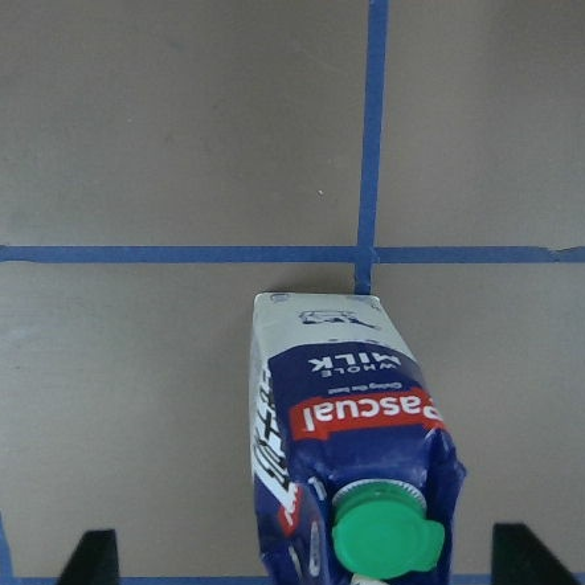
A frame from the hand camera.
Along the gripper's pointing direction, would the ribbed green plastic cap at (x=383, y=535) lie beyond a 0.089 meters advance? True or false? False.
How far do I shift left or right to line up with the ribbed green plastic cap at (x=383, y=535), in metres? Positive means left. -0.029
